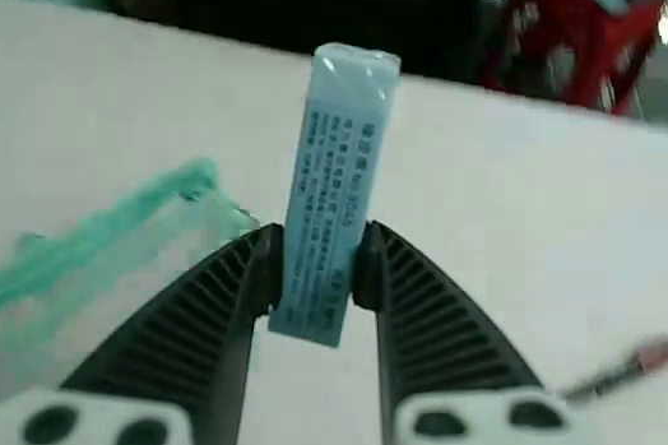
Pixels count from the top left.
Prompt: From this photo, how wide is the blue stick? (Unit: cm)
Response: 1.8

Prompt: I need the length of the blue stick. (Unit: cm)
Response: 7.0

